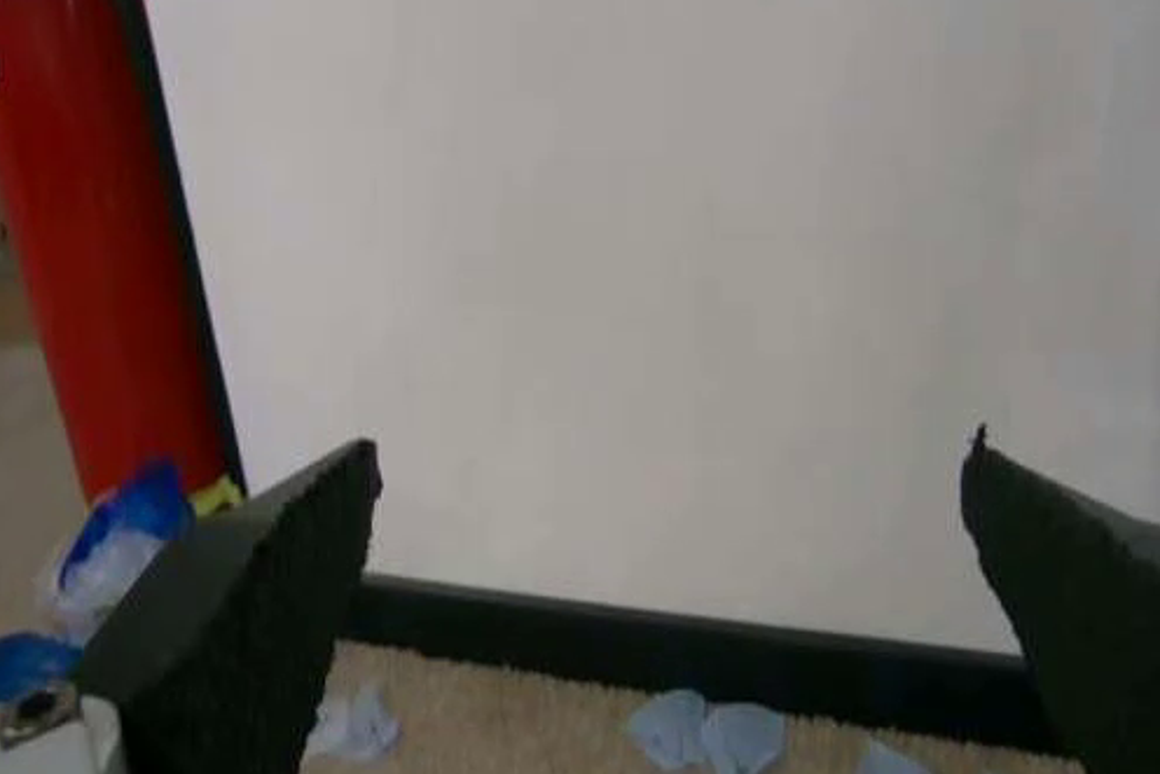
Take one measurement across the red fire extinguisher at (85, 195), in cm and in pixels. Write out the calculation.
Actual size ≈ 11.3 cm
Endpoints: (7, 219), (164, 173)
Size in the image = √((164 − 7)² + (219 − 173)²) = 164 px
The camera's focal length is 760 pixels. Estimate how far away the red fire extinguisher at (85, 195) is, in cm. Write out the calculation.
Distance = focal length × actual size / size in the image = 760 × 11.3 / 164 = 52.4 cm
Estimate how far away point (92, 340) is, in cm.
55.8
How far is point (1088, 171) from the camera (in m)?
0.38
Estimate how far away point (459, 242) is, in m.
0.49
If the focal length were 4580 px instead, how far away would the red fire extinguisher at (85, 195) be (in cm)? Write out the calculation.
Distance = focal length × actual size / size in the image = 4580 × 11.3 / 164 = 315.6 cm
